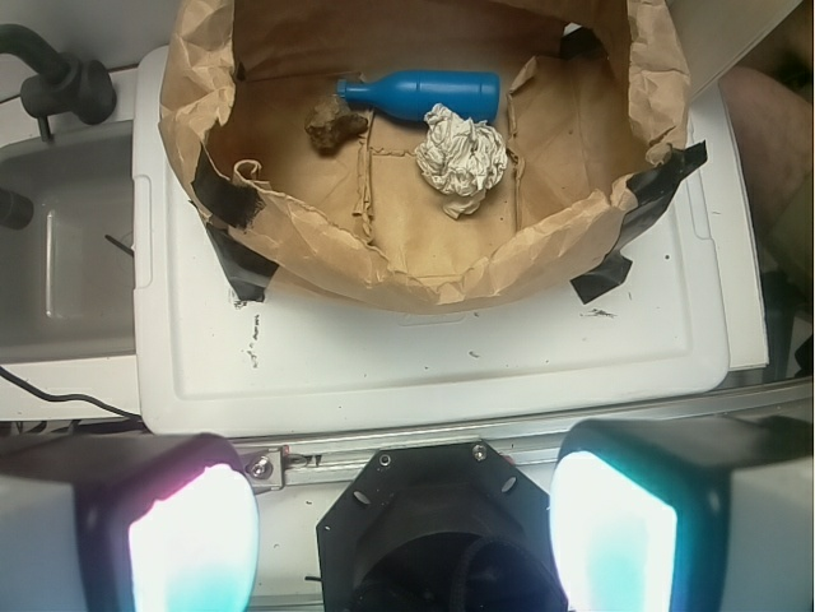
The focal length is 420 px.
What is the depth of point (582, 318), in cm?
28.1
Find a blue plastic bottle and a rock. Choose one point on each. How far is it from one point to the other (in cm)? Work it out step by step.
Blue plastic bottle: at (405, 94), depth ≈ 27.2 cm
Rock: at (333, 124), depth ≈ 26.9 cm
Difference across the image ≈ 5.2 cm
Depth difference = 27.2 - 26.9 = 0.3 cm
Distance = √(difference across the image² + depth difference²) = √(5.2² + 0.3²) = 5.2 cm
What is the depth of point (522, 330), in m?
0.28
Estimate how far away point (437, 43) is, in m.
0.29
